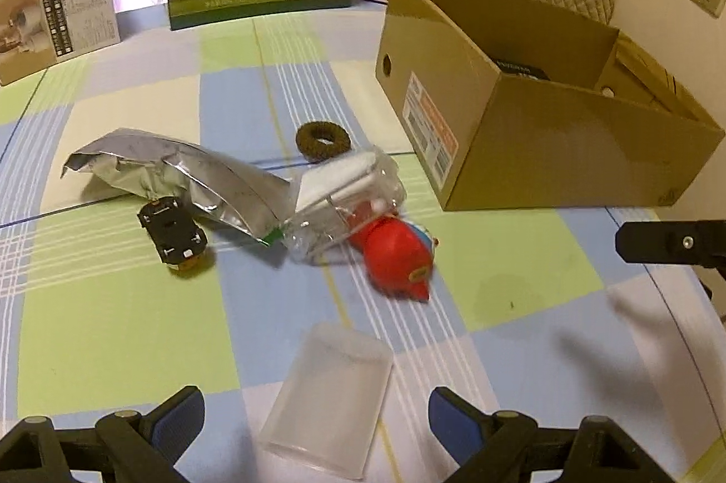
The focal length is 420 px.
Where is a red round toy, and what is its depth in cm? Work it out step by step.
Pixel: (393, 258)
Edges: (360, 252), (433, 262)
Size in pixels = √((433 - 360)² + (262 - 252)²) = 74 px
Actual size ≈ 4.5 cm
Depth = focal length · actual size / size in pixels = 420 · 4.5 / 74 = 25.5 cm
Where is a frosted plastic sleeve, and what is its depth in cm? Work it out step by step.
Pixel: (329, 411)
Edges: (283, 382), (379, 414)
Size in pixels = √((379 - 283)² + (414 - 382)²) = 101 px
Actual size ≈ 5.7 cm
Depth = focal length · actual size / size in pixels = 420 · 5.7 / 101 = 23.7 cm
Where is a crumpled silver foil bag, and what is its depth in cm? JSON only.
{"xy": [196, 178], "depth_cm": 24.4}
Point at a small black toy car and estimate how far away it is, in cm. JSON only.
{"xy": [172, 234], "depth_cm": 25.9}
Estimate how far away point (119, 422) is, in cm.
9.2
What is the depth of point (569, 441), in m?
0.081
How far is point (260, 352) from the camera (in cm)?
24.1
